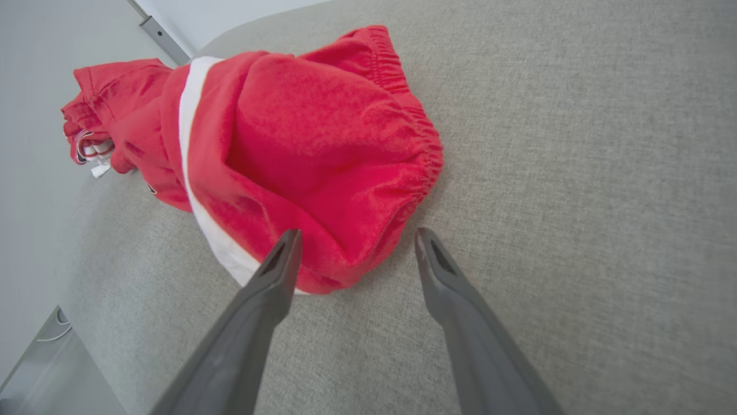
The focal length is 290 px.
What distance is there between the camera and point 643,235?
9.6cm

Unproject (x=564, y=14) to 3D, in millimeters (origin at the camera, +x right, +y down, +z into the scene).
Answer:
(118, -116, 165)

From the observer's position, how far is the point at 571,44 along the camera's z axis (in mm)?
148

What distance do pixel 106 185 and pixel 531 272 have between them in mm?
412

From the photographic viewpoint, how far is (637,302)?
89mm

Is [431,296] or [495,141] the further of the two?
[495,141]

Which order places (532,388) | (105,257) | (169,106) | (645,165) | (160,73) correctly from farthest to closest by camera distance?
(160,73) > (105,257) > (169,106) > (645,165) > (532,388)

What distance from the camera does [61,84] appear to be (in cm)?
63.0

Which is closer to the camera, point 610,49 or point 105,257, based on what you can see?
point 610,49

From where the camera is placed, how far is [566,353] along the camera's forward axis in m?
0.091

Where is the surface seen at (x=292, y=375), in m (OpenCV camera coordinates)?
(-0.034, 0.075, 0.125)

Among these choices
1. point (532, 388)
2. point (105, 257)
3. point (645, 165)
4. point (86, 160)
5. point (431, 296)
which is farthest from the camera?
point (86, 160)

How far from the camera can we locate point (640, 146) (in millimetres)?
109

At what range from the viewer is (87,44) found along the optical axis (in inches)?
25.74

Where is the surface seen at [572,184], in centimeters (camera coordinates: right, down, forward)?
(8.1, -0.9, 11.2)

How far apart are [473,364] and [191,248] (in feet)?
0.624

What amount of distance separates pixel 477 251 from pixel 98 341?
0.917 ft

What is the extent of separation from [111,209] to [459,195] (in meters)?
0.330

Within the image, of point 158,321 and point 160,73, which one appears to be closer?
point 158,321

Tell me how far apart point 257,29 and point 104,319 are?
1.211 feet

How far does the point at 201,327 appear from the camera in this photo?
0.159 meters

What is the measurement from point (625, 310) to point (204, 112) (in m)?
0.177

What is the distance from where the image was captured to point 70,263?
0.902 feet
